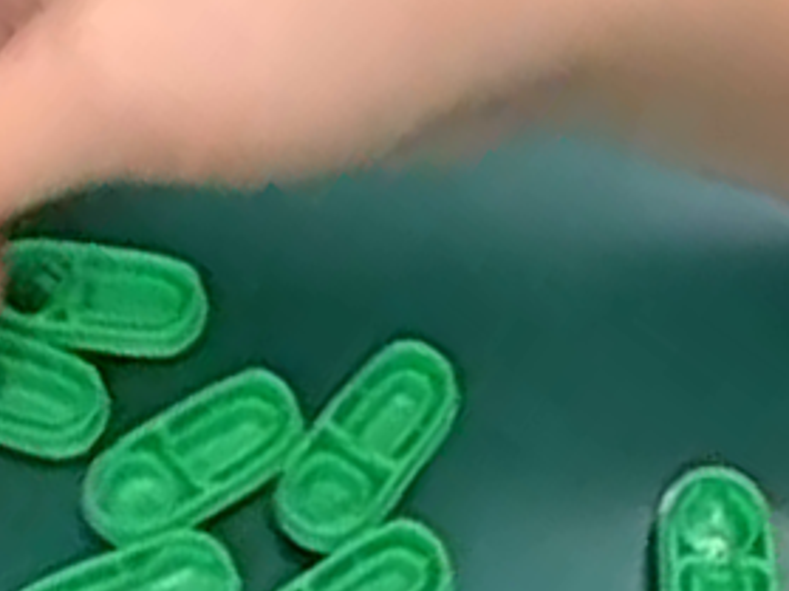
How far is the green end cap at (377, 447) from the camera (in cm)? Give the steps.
Edge pixels: (438, 349), (296, 550)
Real span: about 3.6 cm
Apparent span = sqrt((438 - 296)^2 + (550 - 349)^2) = 246 px
Focal length: about 2070 px
Distance = focal length * real span / apparent span = 2070 * 3.6 / 246 = 30.3 cm
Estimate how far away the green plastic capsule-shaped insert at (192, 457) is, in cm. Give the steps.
Edge pixels: (85, 523), (298, 402)
Real span: about 3.5 cm
Apparent span = sqrt((298 - 85)^2 + (523 - 402)^2) = 245 px
Distance = focal length * real span / apparent span = 2070 * 3.5 / 245 = 29.6 cm
